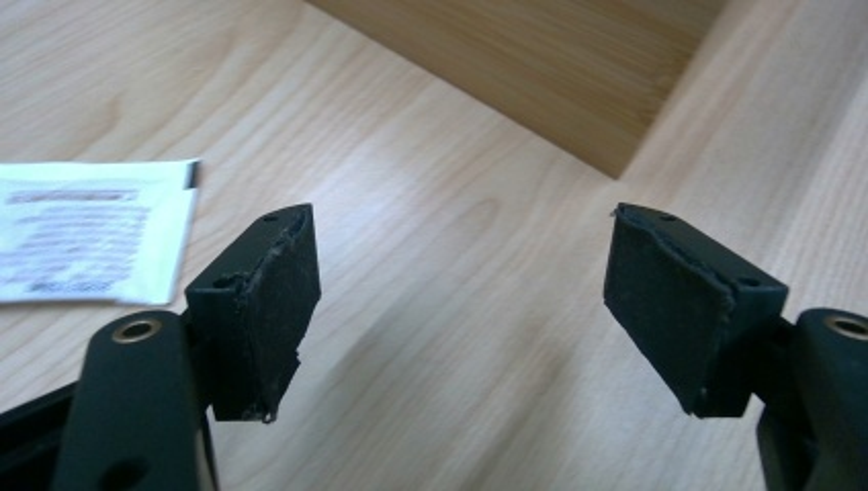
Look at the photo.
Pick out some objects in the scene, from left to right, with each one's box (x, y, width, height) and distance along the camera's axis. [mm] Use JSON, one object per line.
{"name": "white packet", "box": [0, 160, 199, 145], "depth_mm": 130}
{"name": "wooden box", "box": [309, 0, 416, 176], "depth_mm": 122}

